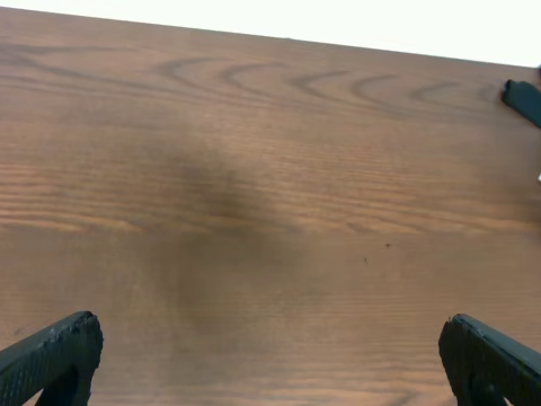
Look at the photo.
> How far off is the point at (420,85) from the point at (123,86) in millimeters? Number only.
467
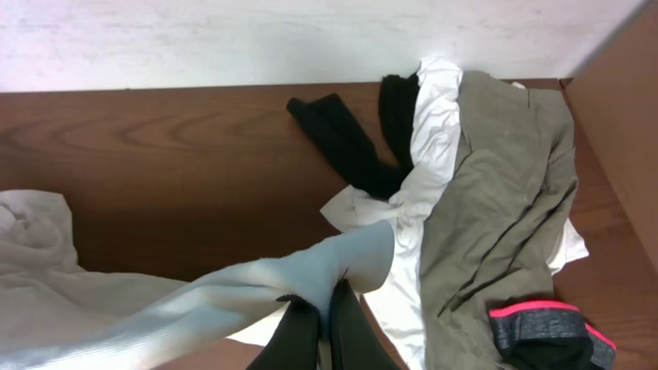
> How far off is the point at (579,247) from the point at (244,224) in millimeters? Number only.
546
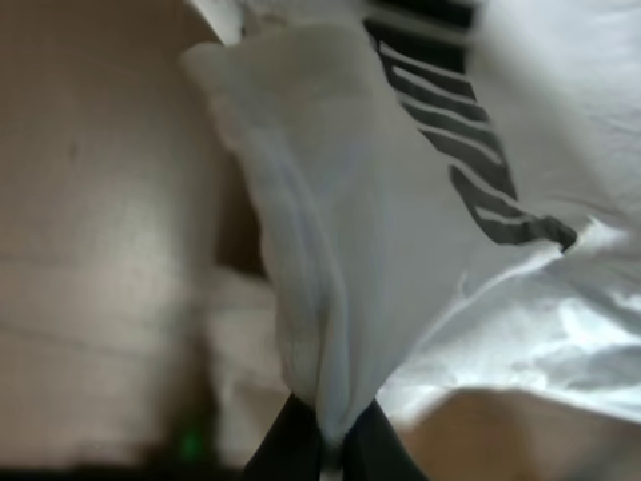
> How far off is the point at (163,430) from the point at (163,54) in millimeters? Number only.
306
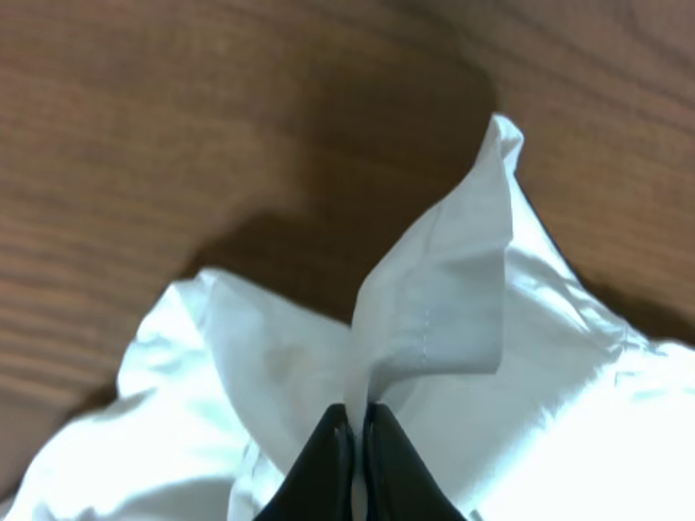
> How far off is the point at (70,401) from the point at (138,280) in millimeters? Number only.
62
